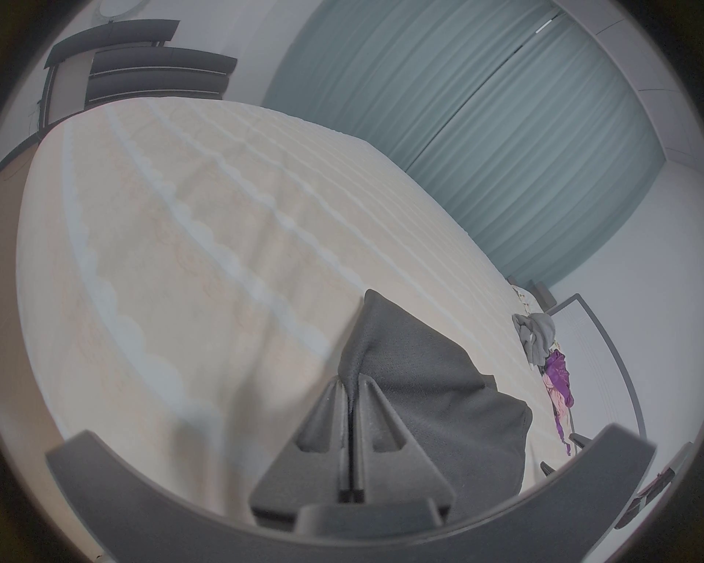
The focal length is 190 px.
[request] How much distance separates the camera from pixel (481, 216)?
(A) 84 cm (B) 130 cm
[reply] B
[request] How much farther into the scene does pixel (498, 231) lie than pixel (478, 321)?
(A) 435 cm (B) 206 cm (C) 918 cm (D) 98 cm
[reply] D
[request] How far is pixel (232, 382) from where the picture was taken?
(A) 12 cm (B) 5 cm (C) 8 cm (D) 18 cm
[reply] C
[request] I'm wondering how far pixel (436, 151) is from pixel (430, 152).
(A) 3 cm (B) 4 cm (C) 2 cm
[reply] B
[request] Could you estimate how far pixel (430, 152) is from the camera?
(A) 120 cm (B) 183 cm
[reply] A
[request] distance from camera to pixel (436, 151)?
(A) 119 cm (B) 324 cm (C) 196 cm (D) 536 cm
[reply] A
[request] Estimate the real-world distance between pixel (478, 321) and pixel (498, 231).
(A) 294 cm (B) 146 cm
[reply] B
